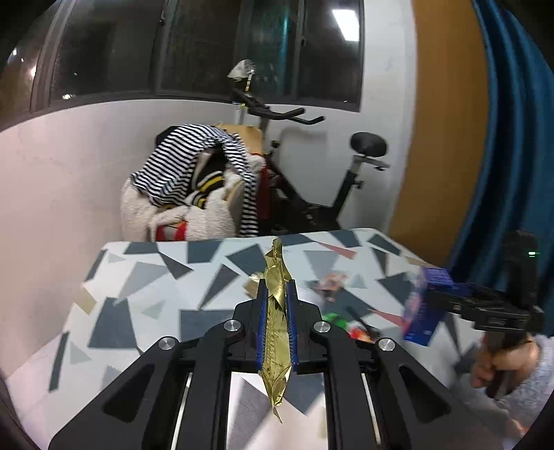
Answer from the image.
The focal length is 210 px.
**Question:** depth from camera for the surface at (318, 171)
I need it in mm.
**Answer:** ~1348 mm

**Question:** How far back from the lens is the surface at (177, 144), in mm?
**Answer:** ~774 mm

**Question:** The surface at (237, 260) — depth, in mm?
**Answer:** ~524 mm

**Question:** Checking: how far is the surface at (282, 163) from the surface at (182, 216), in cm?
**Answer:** ~89.6 cm

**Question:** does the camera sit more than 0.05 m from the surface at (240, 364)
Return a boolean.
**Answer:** true

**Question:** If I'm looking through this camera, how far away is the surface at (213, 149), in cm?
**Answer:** ~78.3 cm

